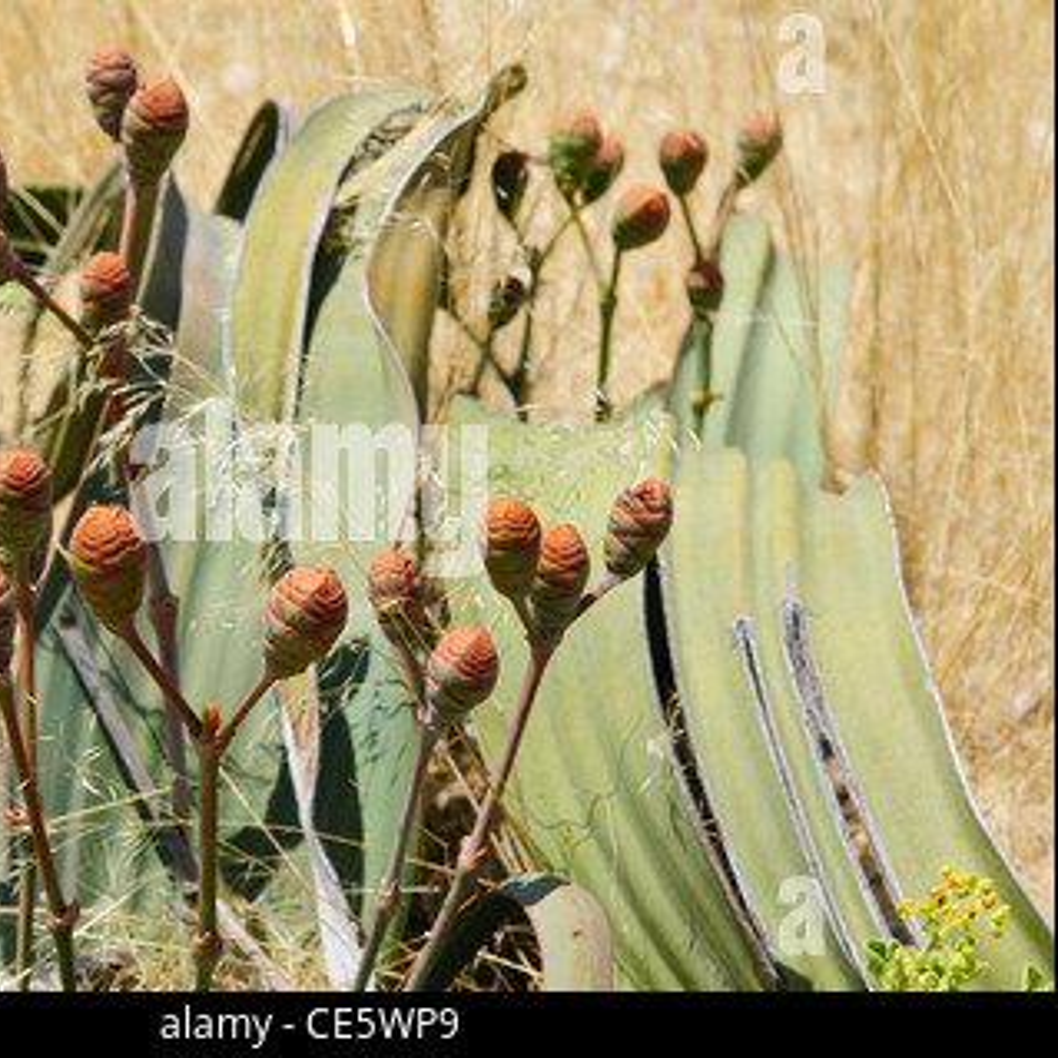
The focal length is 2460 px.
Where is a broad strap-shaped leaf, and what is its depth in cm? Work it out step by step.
Location: (366, 482)
Edges: (346, 973), (399, 111)
Size in the image = sqrt((399 - 346)**2 + (973 - 111)**2) = 864 px
True size ~ 26.3 cm
Depth = focal length * true size / size in the image = 2460 * 26.3 / 864 = 74.9 cm
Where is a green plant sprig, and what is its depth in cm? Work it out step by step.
Location: (943, 940)
Edges: (873, 986), (999, 900)
Size in the image = sqrt((999 - 873)**2 + (986 - 900)**2) = 153 px
True size ~ 4.1 cm
Depth = focal length * true size / size in the image = 2460 * 4.1 / 153 = 65.9 cm
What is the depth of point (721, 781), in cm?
73.2
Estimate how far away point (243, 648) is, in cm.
74.5
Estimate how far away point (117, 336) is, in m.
0.650
